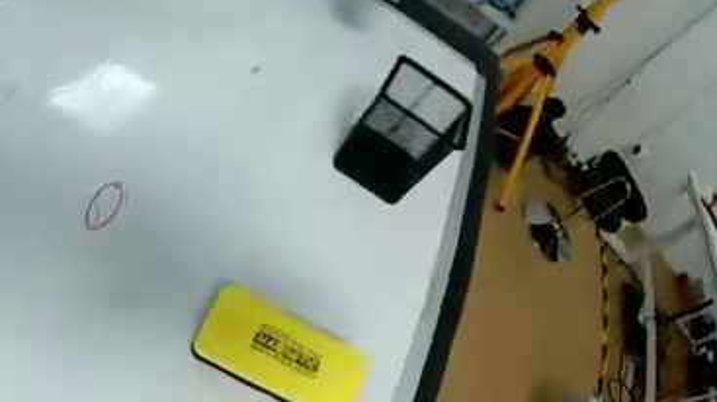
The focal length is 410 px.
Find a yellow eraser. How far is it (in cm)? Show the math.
Position in the image: (249, 338)
Edges: (208, 316), (361, 395)
Apparent span = sqrt((361 - 208)**2 + (395 - 316)**2) = 172 px
Actual span ~ 11.0 cm
Depth = focal length * actual span / apparent span = 410 * 11.0 / 172 = 26.2 cm
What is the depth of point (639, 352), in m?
1.841
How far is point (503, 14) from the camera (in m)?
1.504
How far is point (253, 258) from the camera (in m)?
0.299
